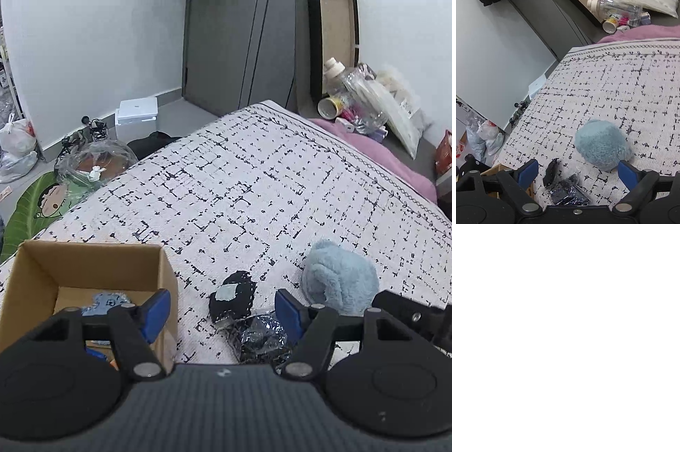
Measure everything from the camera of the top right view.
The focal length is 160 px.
Operator: The surface at (539, 113) or the fluffy light-blue plush seen at (601, 145): which one is nearer the camera? Answer in a sentence.
Robot: From the camera's viewpoint, the closer of the surface at (539, 113) and the fluffy light-blue plush seen at (601, 145) is the fluffy light-blue plush seen at (601, 145).
Operator: How far does the camera sit from the surface at (602, 14)? Give it in inches. Answer in a sentence.
Robot: Along the camera's viewing axis, the surface at (602, 14) is 22.7 inches out.
Operator: Estimate the distance from the camera to the grey label seen at (551, 173). Give it in inches. Answer in a sentence.
Robot: The grey label seen at (551, 173) lies at roughly 10.8 inches from the camera.
Operator: In this image, which is closer: the surface at (663, 94) or the surface at (477, 140)? Answer in a sentence.
Robot: Looking at the surface at (663, 94) and the surface at (477, 140), the camera sits closer to the surface at (663, 94).
Operator: How far back from the lens is the surface at (489, 9)? Give it in inches. Answer in a sentence.
Robot: The camera sees the surface at (489, 9) at a depth of 42.1 inches.
